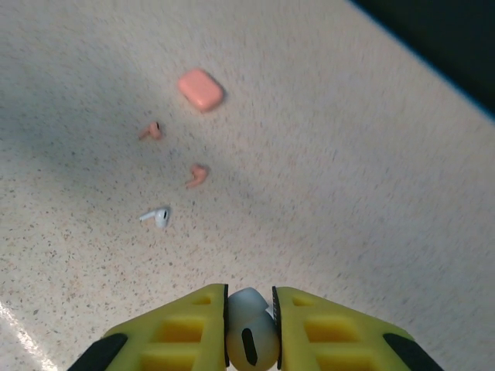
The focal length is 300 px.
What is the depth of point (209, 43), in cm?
44.8
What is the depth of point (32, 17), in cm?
41.3
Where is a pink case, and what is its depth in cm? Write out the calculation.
Pixel: (198, 86)
Edges: (185, 74), (216, 105)
Size in the image = √((216 - 185)² + (105 - 74)²) = 44 px
True size ≈ 5.9 cm
Distance from the camera = focal length · true size / size in the image = 300 · 5.9 / 44 = 40.2 cm
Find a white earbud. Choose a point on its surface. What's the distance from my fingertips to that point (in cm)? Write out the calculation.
Where the fingertips would meet: pixel (253, 301), depth ≈ 9.3 cm
White earbud: pixel (162, 214), depth ≈ 34.0 cm
Ahead = object depth - fingertip depth = 34.0 - 9.3 = 24.7 cm
Right of the fingertips ≈ -9.8 cm
Down from the fingertips ≈ -0.5 cm
Total distance = √(ahead² + right² + down²) = √(24.7² + (-9.8)² + (-0.5)²) = 26.6 cm
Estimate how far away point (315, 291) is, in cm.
35.3
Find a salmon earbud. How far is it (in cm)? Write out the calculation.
Pixel: (199, 171)
Edges: (194, 186), (201, 165)
Size in the image = √((201 - 194)² + (186 - 165)²) = 22 px
True size ≈ 2.7 cm
Distance from the camera = focal length · true size / size in the image = 300 · 2.7 / 22 = 36.8 cm
